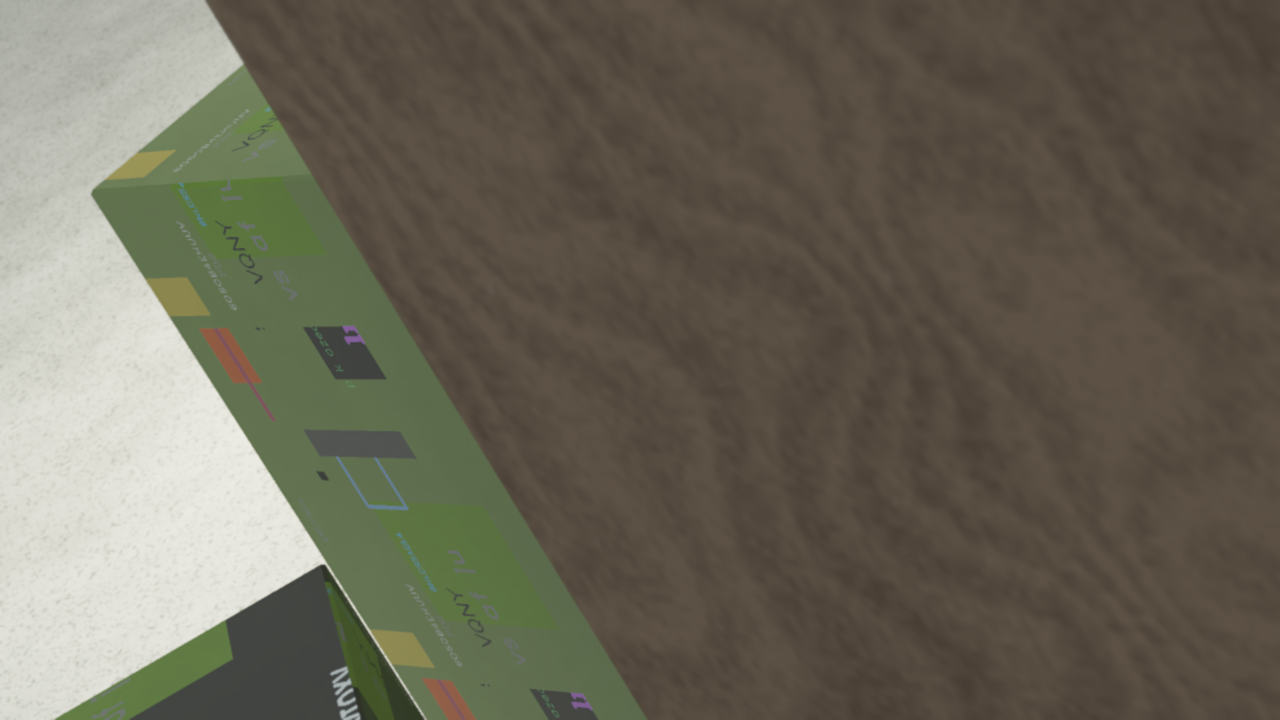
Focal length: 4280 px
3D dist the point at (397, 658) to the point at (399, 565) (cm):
3.9
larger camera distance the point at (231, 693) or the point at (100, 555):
point at (100, 555)
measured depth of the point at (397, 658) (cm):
99.2
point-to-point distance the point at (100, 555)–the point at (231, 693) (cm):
58.5
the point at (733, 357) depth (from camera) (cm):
56.2
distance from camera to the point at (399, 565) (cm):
96.1
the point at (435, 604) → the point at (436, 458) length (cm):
5.6
